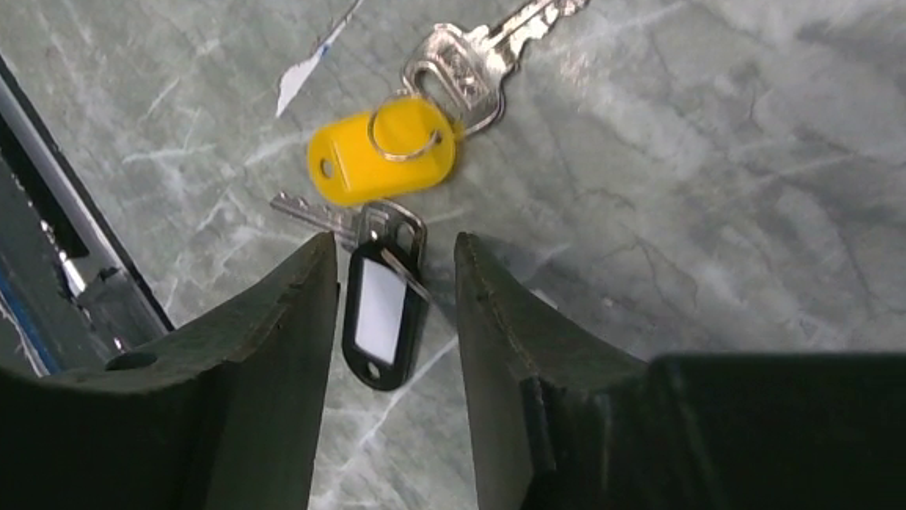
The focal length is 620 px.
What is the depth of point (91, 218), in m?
0.255
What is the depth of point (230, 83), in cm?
18.4
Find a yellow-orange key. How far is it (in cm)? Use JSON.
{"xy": [388, 151], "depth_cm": 14.8}
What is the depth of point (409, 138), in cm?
14.5
